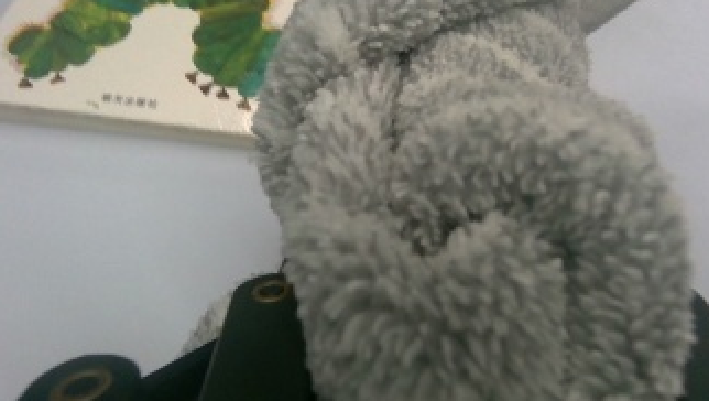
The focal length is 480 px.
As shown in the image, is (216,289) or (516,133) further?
(216,289)

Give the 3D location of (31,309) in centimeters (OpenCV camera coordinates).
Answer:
(-12.5, 4.2, 19.8)

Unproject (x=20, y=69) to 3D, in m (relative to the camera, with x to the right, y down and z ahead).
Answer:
(-0.154, -0.061, 0.232)

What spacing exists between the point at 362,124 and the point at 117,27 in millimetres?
218

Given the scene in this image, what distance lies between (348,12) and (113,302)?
16.7 cm

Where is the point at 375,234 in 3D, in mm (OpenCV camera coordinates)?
(3, 5, 65)

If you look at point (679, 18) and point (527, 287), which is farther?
point (679, 18)

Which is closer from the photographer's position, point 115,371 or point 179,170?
point 115,371

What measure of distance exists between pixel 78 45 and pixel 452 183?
23.8 cm

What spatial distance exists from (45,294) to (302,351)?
0.578 ft

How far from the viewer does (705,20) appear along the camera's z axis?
23.2 cm

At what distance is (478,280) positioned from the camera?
0.058 m

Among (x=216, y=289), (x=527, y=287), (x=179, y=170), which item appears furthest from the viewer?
(x=179, y=170)

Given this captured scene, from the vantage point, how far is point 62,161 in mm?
226

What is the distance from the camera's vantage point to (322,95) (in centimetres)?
7.5

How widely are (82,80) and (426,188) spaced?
0.218m

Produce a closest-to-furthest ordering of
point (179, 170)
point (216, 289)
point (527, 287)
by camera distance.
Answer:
point (527, 287)
point (216, 289)
point (179, 170)

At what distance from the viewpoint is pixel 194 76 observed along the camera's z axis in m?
0.226

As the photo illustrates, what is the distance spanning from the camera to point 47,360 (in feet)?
0.619

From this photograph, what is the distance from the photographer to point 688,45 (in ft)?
0.742

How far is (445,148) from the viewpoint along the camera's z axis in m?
0.062

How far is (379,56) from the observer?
76 mm

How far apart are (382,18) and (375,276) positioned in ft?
0.132
